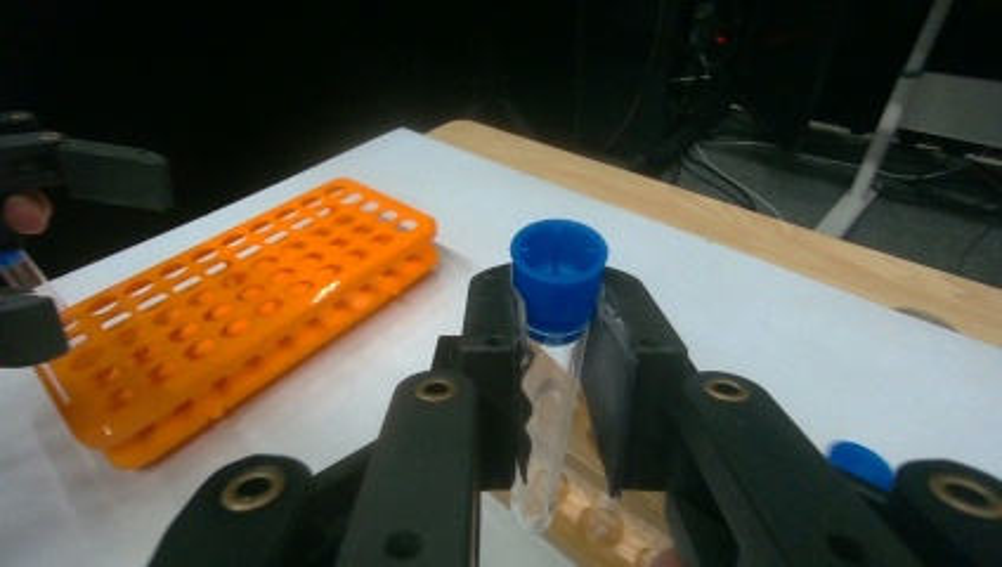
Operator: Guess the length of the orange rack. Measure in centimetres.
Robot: 23.8 cm.
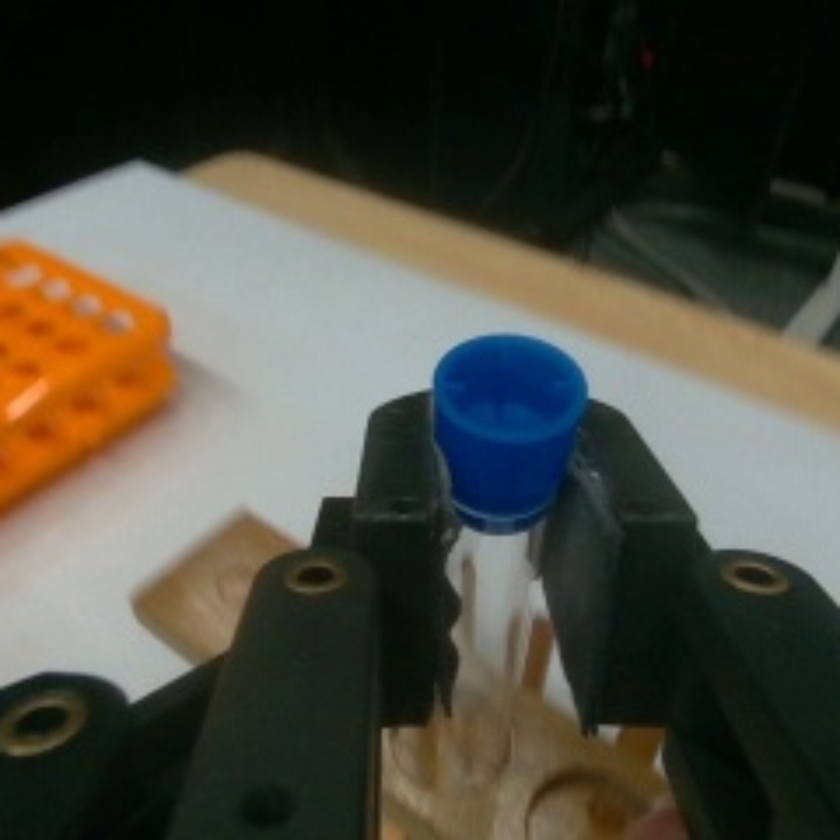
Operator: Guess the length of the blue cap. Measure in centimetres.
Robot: 2.2 cm.
